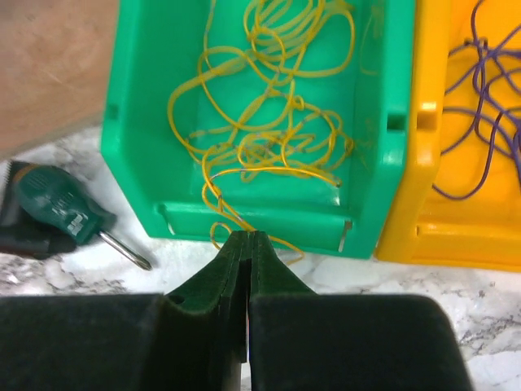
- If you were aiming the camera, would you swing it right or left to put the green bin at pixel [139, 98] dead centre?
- Left
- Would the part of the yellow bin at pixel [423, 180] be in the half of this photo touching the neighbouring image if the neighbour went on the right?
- Yes
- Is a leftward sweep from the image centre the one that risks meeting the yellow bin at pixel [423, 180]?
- No
